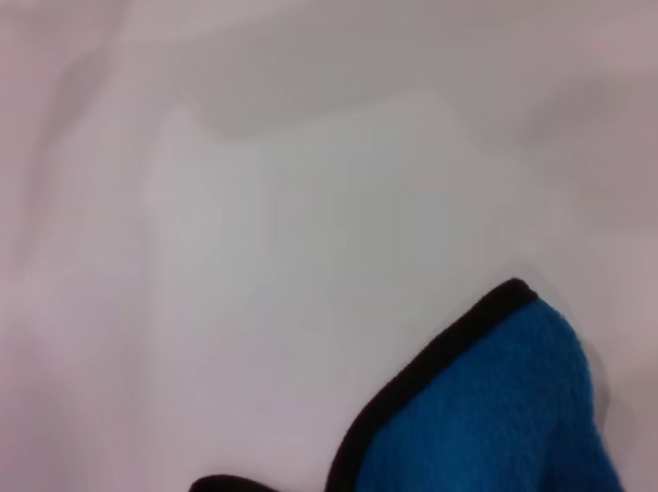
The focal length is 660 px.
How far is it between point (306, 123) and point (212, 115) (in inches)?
1.76

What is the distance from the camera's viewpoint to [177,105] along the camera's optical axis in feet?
0.928

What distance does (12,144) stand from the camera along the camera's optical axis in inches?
12.44

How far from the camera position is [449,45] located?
238 mm

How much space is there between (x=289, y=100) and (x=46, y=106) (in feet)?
0.425

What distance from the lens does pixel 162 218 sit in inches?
10.59

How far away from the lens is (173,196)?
27.0 centimetres

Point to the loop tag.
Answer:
(223, 491)

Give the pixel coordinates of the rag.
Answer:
(491,419)

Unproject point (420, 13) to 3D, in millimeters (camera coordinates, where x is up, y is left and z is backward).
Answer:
(86, -34, -246)

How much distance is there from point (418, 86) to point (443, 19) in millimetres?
27

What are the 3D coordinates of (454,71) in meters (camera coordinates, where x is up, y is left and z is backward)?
(0.062, -0.044, -0.234)

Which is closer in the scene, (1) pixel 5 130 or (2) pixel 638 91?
(2) pixel 638 91

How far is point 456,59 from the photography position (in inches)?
9.26

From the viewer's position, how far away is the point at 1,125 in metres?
0.322

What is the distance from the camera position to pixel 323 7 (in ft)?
0.869

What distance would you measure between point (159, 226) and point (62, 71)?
10.6 centimetres
